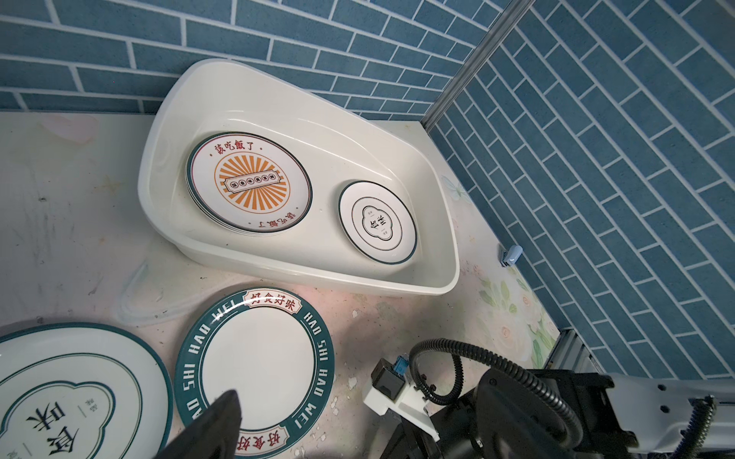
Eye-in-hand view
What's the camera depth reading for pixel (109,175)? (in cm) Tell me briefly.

Somewhere near 33.5 cm.

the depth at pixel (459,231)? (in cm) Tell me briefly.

Maybe 66.6 cm.

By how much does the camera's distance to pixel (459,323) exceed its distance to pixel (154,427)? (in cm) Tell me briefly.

Around 26.6 cm deeper.

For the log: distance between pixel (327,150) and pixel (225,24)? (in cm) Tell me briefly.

Roughly 23.5 cm.

